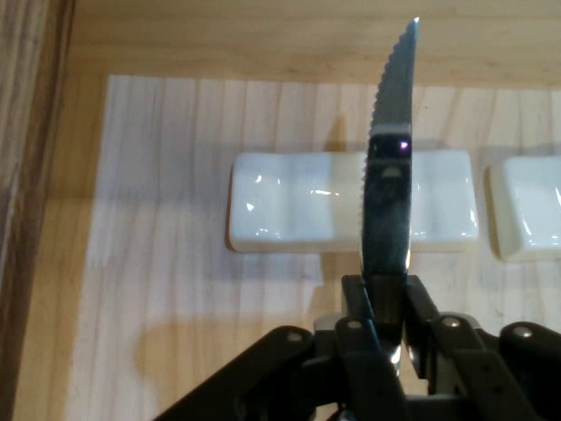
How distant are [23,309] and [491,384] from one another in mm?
121

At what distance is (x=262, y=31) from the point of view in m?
0.223

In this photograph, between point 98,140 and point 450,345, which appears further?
point 98,140

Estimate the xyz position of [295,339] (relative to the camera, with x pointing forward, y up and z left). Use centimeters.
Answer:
(13.1, -3.1, -0.4)

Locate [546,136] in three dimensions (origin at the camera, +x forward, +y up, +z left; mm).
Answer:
(256, 35, -123)

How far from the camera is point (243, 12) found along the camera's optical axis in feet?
0.692

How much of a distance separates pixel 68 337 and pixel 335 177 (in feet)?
0.449

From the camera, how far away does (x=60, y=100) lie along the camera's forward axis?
6.61 inches

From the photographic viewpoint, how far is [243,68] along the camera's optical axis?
0.834 feet

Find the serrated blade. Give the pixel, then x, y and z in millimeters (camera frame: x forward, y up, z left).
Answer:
(390, 159), at (162, 15, -32)

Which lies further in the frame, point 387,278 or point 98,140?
point 98,140

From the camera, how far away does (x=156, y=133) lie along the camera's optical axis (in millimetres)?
264

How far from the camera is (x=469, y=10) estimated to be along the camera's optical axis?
0.203 m

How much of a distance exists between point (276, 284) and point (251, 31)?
10.9 centimetres

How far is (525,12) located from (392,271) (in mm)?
112

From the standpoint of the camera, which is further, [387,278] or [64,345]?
[64,345]

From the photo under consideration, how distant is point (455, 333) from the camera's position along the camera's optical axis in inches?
5.17

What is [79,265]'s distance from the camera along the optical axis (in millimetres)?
251

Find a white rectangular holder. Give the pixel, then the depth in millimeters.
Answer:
(293, 210), 233 millimeters
